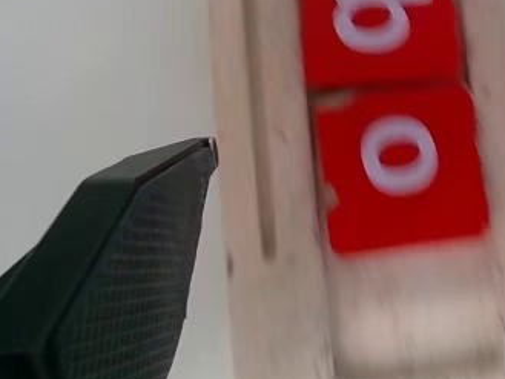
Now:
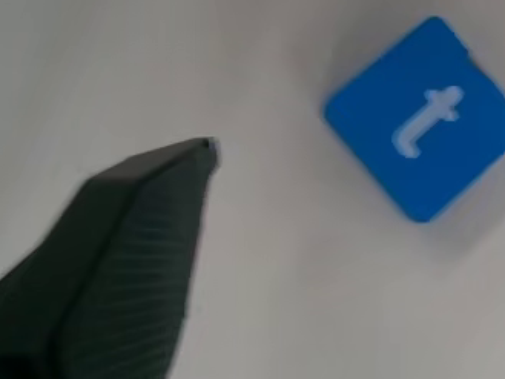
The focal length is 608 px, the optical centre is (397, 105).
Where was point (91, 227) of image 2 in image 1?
on the gripper
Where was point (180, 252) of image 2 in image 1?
on the gripper
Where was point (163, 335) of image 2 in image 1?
on the gripper
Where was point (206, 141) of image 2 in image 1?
on the gripper
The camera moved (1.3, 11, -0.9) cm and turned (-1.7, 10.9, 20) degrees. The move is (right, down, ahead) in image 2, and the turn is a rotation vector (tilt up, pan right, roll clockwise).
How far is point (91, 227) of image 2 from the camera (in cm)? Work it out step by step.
Match in image 1: it moves with the camera, so can't triangulate
Depth: about 6.7 cm
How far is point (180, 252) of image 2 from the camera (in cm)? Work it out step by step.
Match in image 1: it moves with the camera, so can't triangulate
Depth: about 9.2 cm
